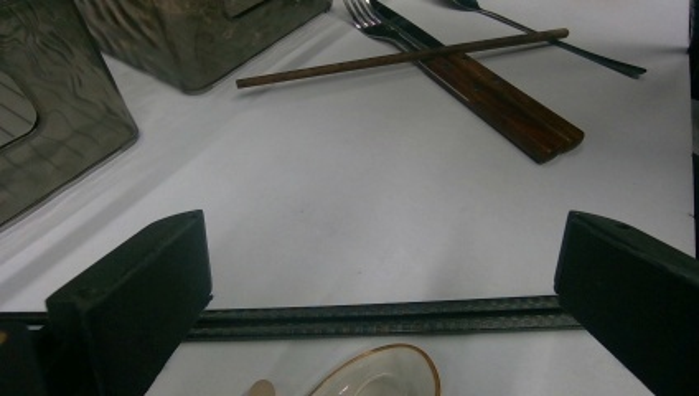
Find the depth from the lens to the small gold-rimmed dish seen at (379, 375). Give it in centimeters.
12.1
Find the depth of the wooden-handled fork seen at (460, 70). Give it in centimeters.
22.5
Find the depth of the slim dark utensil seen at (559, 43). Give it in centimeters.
27.5
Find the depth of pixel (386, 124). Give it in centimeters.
20.5
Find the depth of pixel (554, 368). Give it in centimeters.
12.7
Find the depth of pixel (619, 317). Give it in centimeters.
6.3
